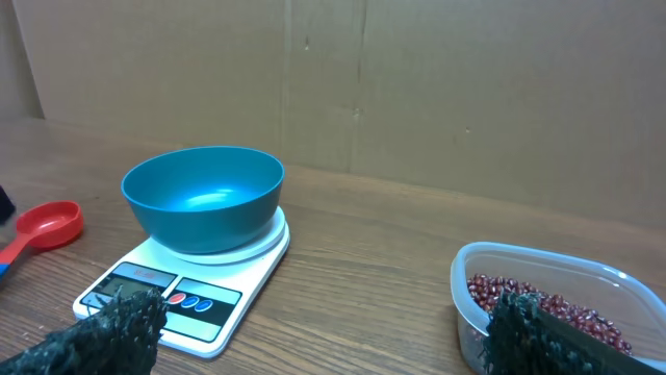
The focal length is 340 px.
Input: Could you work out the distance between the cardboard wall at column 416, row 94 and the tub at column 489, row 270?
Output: 340 mm
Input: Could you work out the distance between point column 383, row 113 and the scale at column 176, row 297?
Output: 438 mm
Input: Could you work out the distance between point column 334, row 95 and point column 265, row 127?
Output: 159 mm
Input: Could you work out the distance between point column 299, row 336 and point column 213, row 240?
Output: 121 mm
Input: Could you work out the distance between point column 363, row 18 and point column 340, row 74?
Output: 97 mm
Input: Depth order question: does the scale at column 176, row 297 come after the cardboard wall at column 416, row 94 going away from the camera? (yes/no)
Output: no
